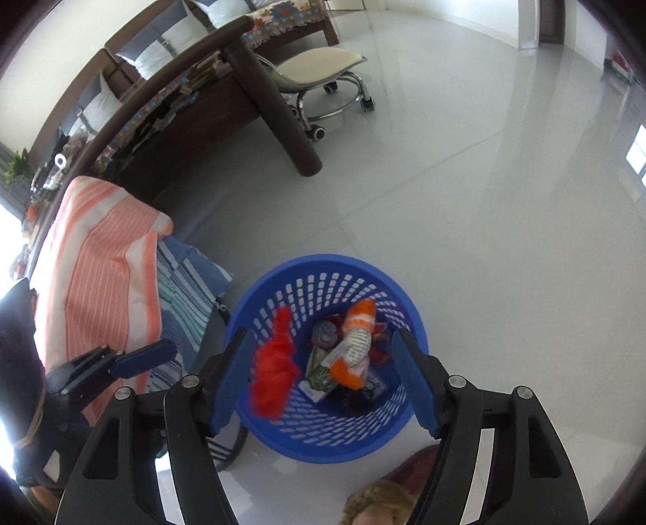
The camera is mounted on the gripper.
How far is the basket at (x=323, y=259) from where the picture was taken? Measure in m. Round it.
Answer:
0.30 m
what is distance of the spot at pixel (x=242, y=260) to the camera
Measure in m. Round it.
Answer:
0.66 m
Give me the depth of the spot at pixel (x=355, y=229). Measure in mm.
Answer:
589 mm
